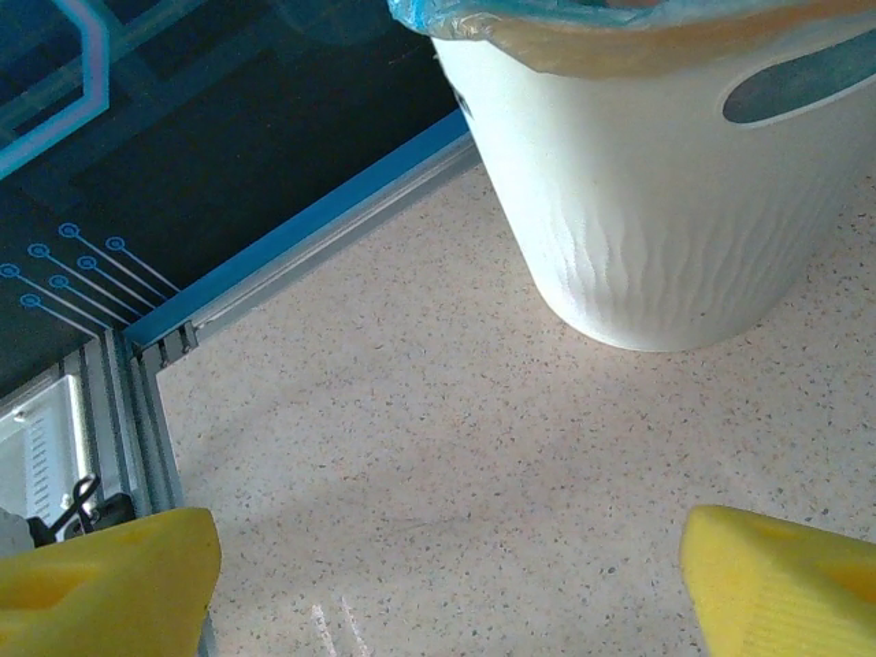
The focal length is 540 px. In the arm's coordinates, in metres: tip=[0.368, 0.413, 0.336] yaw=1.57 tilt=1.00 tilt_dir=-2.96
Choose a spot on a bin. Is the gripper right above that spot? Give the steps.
Bin: at (657, 205)
Spot straight below the gripper: (576, 611)
Offset right in the picture ≈ 0.073 m
Offset up in the picture ≈ 0.164 m
Picture right, in the arm's axes = (cos(yaw), sin(yaw)) = (cos(1.57), sin(1.57)) = (0.001, 1.000)
Picture up, in the arm's axes = (-sin(yaw), cos(yaw)) = (-1.000, 0.001)
Move = offset right * picture right + offset up * picture up = 0.073 * (0.001, 1.000) + 0.164 * (-1.000, 0.001) = (-0.164, 0.073) m
Goal = tip + move = (0.368, 0.413) + (-0.164, 0.073) = (0.204, 0.486) m
Length of the move = sqrt((-0.164)^2 + 0.073^2) = 0.180 m
Lined up (within 0.02 m)? 0.180 >= 0.02, so no
